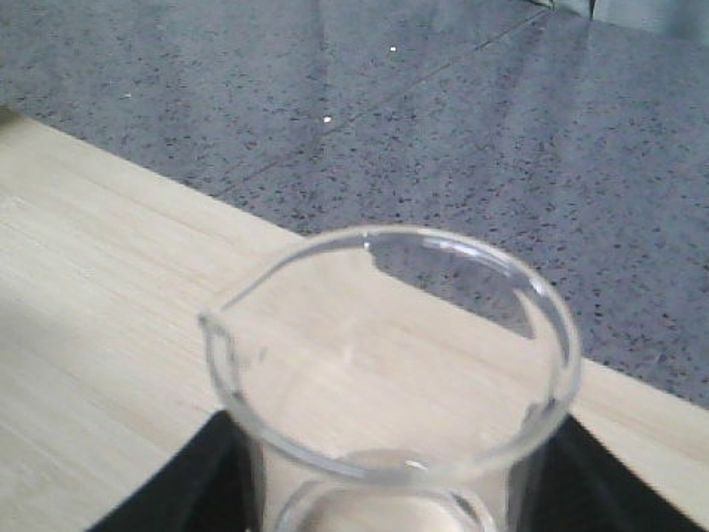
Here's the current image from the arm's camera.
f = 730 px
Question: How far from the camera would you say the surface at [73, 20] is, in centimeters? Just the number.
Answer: 42.8

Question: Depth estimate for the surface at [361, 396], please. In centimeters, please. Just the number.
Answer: 13.9

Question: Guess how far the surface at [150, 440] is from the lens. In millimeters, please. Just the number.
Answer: 159

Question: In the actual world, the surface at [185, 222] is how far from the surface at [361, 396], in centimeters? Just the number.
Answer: 11.1

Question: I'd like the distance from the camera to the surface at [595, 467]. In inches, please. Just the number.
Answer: 3.6

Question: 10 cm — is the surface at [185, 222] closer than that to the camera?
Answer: no

